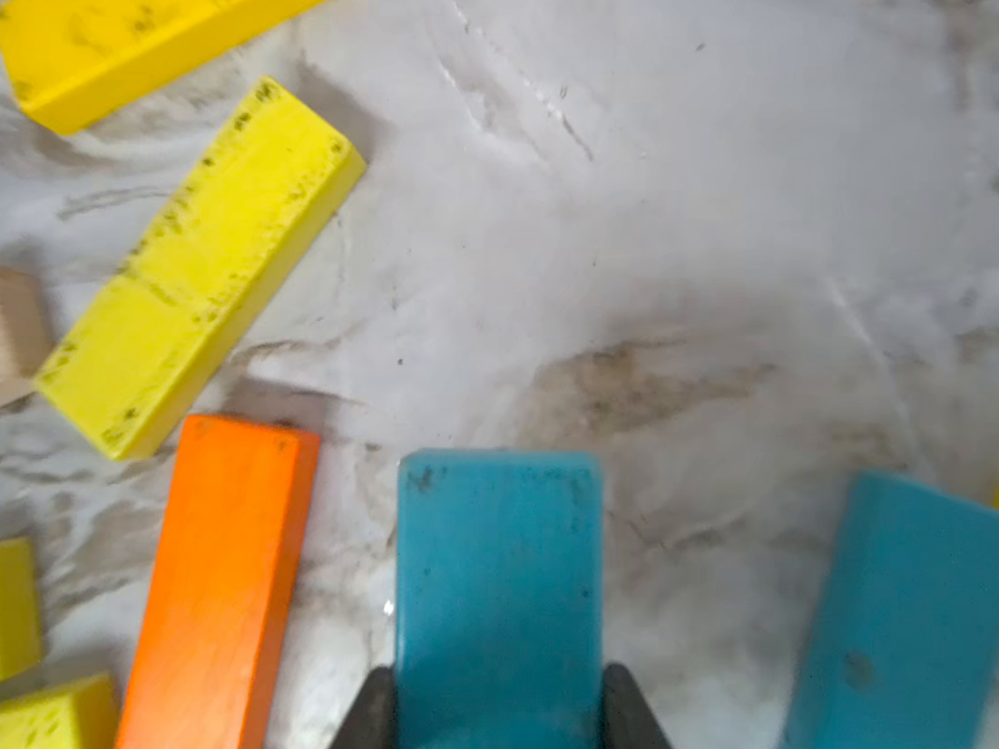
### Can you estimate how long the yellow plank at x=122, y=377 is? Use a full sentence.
The estimated length of the yellow plank at x=122, y=377 is 88 mm.

